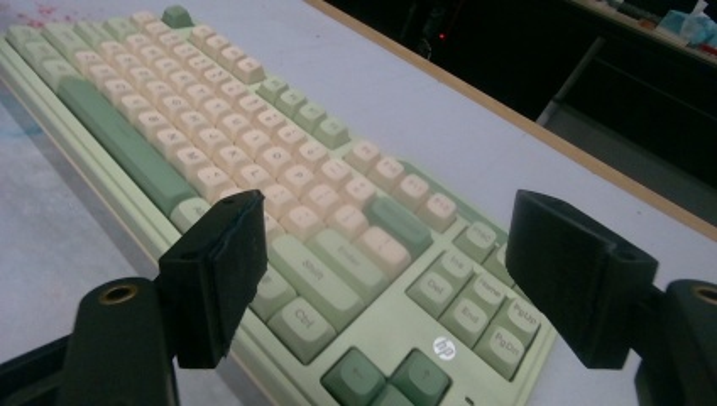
Prompt: Check whether the width of the Ctrl key located at <300, 325> is under 0.9 cm.
Response: No.

Prompt: I'd like the distance from the camera to the Ctrl key located at <300, 325>.
Response: 14.2 cm.

Prompt: Depth to the keyboard, please.
Response: 16.0 cm.

Prompt: Report the point-to-point distance between the Ctrl key located at <300, 325> and the keyboard located at <391, 320>.
Response: 4.1 cm.

